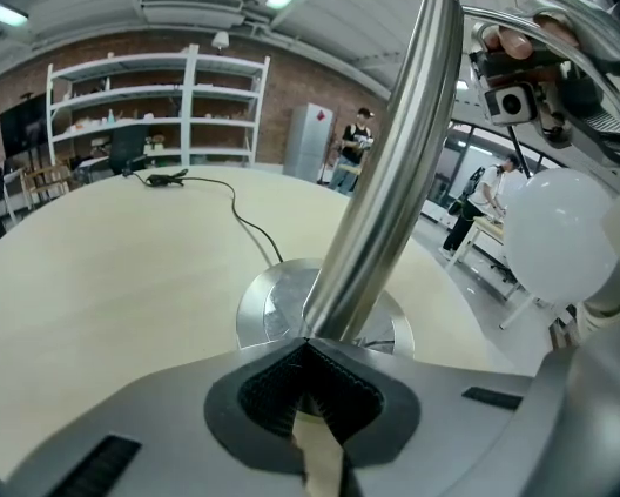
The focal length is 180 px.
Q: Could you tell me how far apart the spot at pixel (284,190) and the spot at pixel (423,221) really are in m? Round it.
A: 4.4 m
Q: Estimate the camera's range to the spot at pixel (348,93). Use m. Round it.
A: 3.0 m
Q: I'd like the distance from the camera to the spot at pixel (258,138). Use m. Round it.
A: 2.8 m
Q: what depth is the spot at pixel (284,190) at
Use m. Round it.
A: 0.5 m
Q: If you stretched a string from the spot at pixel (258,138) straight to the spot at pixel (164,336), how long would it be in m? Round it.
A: 3.5 m
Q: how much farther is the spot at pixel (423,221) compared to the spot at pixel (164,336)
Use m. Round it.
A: 3.7 m
